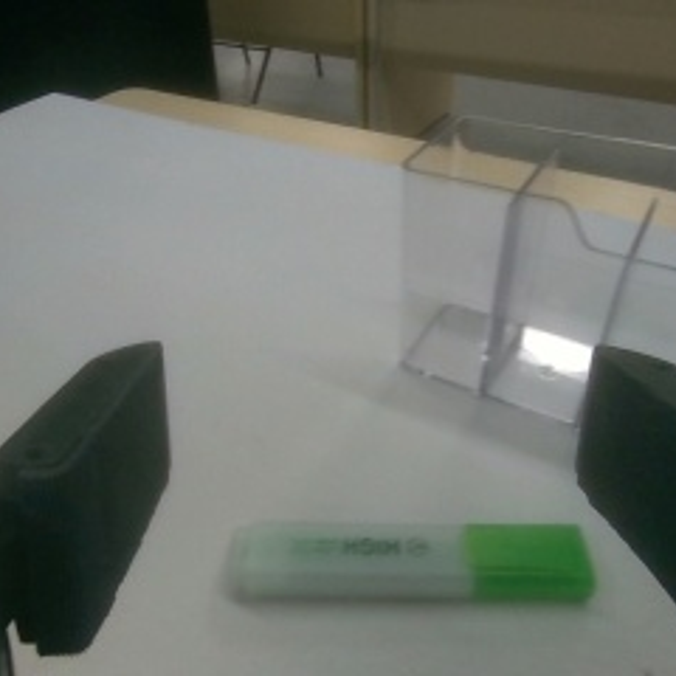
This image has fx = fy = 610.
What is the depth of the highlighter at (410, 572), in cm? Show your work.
True span ≈ 2.3 cm
Edges: (410, 599), (411, 526)
Span in the image = sqrt((411 - 410)^2 + (599 - 526)^2) = 73 px
Depth = focal length * true span / span in the image = 610 * 2.3 / 73 = 19.2 cm
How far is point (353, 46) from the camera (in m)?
1.759
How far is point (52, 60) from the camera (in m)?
1.182
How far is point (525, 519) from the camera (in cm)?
22.6
